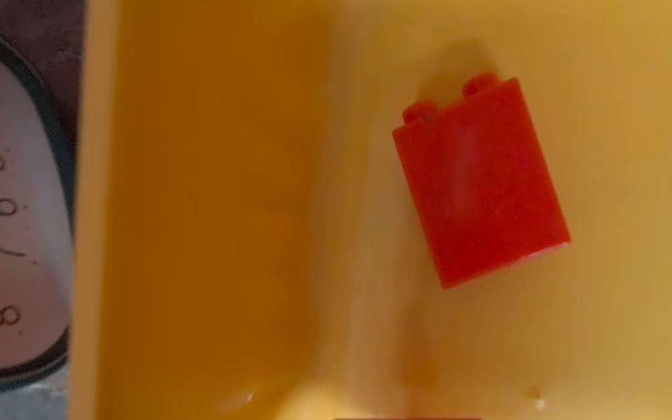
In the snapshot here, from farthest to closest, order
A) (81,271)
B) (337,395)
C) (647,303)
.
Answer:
(337,395), (647,303), (81,271)

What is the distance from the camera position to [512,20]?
0.117 meters

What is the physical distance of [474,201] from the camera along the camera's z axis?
0.103 metres

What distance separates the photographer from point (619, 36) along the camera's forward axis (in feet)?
0.356

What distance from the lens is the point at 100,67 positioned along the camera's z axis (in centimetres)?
7.5

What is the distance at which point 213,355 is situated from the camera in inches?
3.87

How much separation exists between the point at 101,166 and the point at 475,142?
74 millimetres

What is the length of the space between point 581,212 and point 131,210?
0.100 meters

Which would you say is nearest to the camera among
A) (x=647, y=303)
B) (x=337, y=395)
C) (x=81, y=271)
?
(x=81, y=271)

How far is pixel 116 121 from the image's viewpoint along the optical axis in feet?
0.249

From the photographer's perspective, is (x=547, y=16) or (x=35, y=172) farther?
(x=35, y=172)

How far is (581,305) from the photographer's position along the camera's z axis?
0.108 m

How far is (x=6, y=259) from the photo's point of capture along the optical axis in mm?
126

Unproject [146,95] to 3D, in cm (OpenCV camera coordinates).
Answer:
(-2.9, -1.6, 8.0)

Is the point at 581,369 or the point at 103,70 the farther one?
the point at 581,369

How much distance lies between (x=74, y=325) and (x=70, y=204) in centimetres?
7.2

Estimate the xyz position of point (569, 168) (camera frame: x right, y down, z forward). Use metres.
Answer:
(0.061, -0.010, 0.111)

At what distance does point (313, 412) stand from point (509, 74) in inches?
4.02

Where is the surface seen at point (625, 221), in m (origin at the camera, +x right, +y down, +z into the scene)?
(0.074, 0.003, 0.106)

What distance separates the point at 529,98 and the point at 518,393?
0.241 feet

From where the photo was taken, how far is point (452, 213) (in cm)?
10.4

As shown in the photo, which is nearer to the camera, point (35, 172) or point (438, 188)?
point (438, 188)
